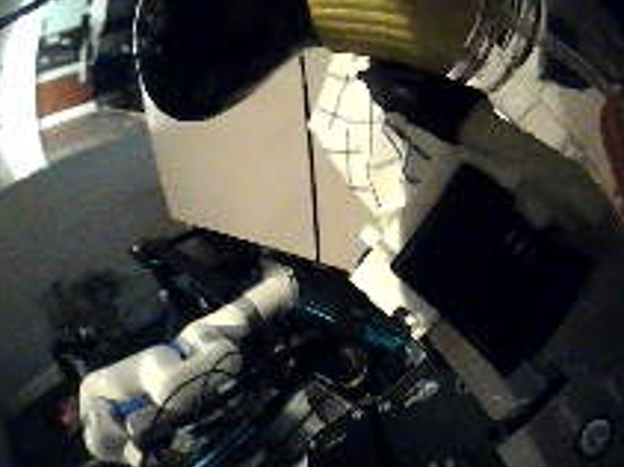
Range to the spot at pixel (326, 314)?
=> Maybe 55.7 centimeters.
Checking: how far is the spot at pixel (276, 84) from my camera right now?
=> Roughly 37.0 centimeters.
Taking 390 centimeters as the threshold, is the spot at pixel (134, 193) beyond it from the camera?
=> nope
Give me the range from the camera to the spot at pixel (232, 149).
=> Depth: 50.5 centimeters.
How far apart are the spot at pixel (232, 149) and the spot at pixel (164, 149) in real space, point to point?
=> Approximately 49.3 centimeters.
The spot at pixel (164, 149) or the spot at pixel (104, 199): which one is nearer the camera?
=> The spot at pixel (164, 149), it seems.
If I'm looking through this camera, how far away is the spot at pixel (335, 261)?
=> 42.3 centimeters.
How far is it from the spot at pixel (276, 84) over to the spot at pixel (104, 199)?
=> I'd say 190.9 centimeters.
